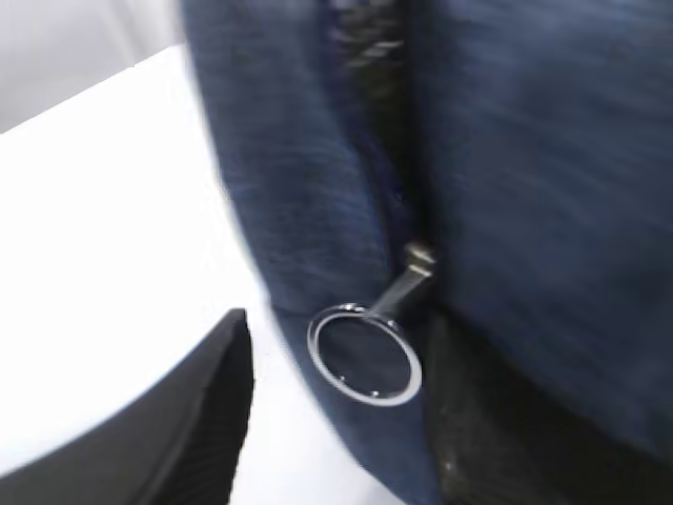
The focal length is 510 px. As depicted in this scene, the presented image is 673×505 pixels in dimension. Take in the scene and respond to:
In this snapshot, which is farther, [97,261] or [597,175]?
[97,261]

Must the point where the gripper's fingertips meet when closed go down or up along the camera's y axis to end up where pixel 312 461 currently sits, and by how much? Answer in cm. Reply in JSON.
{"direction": "down", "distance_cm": 6.5}

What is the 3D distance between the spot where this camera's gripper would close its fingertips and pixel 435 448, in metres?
0.03

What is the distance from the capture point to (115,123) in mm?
565

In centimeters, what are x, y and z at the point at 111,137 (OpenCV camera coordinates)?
(-23.4, -10.0, 53.6)

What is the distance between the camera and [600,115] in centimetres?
6.9

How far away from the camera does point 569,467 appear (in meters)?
0.06

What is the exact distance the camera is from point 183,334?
0.28 metres

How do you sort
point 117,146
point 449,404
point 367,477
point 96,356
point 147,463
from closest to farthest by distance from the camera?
point 147,463 < point 449,404 < point 367,477 < point 96,356 < point 117,146

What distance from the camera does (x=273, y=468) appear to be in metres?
0.21

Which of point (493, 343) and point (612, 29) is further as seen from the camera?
point (493, 343)

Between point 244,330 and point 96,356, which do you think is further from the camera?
point 96,356

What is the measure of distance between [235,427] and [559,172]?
76 millimetres

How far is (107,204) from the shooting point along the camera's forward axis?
1.376 feet

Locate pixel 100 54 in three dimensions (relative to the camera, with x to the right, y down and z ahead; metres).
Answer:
(-0.407, -0.307, 0.887)

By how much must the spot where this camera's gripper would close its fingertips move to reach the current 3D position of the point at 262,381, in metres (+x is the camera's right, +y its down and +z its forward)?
(-0.035, 0.044, 0.124)

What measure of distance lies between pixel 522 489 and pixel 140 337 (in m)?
0.26

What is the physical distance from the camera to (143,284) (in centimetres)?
32.4

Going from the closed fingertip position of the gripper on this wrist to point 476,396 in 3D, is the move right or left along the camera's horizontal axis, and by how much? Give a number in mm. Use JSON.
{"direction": "right", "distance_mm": 23}

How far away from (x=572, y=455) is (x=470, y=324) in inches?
1.49

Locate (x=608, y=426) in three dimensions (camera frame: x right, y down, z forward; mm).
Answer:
(48, 34, 92)

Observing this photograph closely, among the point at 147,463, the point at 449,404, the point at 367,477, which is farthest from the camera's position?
the point at 367,477

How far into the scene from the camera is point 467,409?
86 mm

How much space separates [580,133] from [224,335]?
0.07 m

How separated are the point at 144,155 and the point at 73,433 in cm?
29.2

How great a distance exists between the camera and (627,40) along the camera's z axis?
64 mm

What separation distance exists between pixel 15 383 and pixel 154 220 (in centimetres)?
14.0
